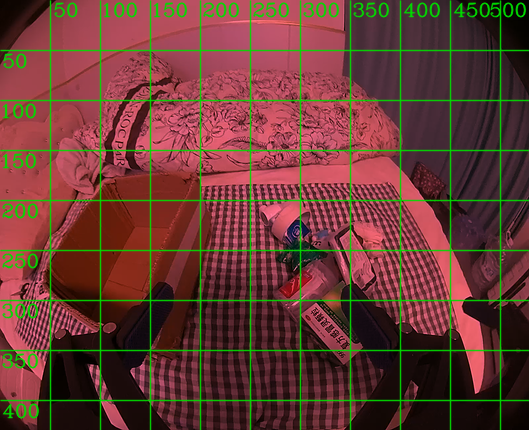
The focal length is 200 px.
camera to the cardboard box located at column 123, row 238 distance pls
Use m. 0.402
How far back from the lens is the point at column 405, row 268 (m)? 0.340
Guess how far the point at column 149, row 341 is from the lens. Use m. 0.070
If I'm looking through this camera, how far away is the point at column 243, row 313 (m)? 0.311
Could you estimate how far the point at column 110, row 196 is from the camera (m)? 0.352
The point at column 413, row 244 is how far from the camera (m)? 0.371
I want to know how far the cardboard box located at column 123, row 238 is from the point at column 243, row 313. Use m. 0.325
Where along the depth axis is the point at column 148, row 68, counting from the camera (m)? 0.603
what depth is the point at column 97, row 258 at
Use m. 0.320
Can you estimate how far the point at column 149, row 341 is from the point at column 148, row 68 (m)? 1.020
